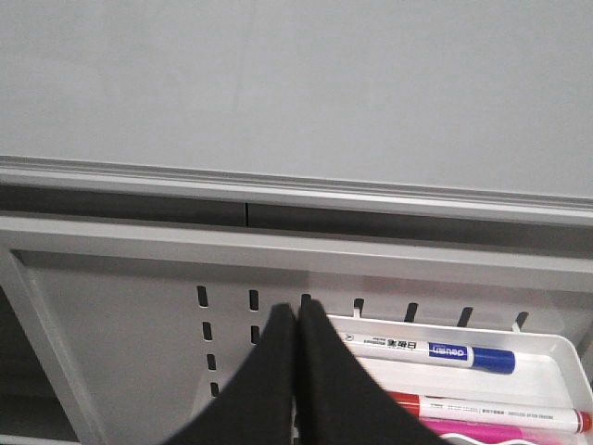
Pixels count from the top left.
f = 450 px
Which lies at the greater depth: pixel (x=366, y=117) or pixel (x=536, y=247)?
pixel (x=536, y=247)
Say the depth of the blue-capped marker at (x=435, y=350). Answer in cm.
34.0 centimetres
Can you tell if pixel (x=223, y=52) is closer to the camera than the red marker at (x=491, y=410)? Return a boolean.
true
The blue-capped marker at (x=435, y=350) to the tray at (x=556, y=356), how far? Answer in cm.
8.9 centimetres
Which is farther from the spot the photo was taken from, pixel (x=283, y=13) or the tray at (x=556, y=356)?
the tray at (x=556, y=356)
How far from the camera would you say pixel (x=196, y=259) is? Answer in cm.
32.8 centimetres
